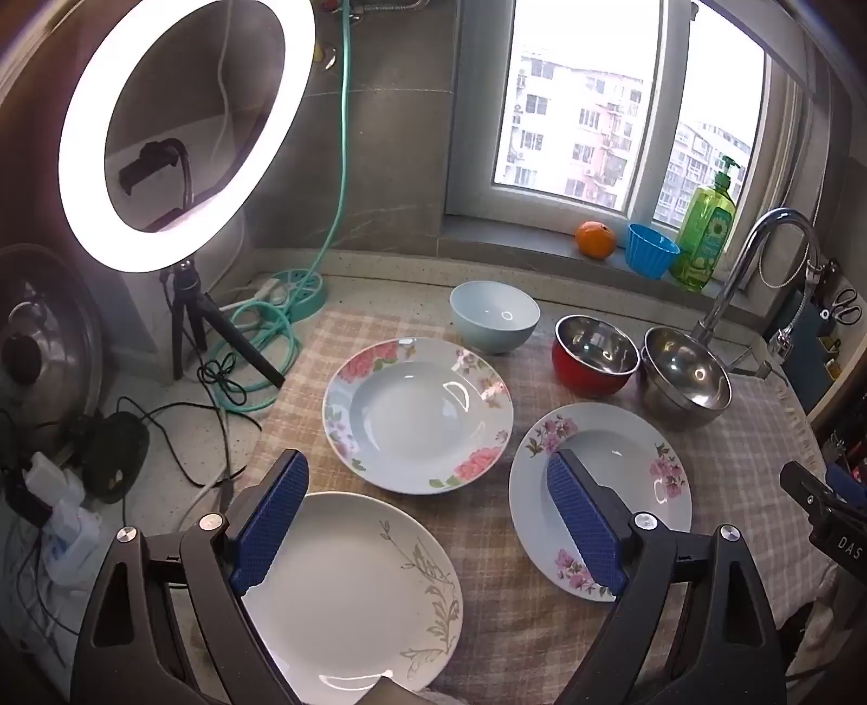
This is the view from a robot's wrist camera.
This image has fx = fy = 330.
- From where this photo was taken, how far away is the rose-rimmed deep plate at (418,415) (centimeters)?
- 33.5 centimeters
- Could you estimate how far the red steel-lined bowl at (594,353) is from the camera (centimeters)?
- 38.8 centimeters
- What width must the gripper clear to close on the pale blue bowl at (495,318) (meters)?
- 0.108 meters
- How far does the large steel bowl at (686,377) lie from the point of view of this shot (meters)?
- 0.344 meters
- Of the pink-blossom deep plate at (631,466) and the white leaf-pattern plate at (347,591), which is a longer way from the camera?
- the pink-blossom deep plate
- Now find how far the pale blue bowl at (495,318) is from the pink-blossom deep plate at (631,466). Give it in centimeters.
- 24.5 centimeters
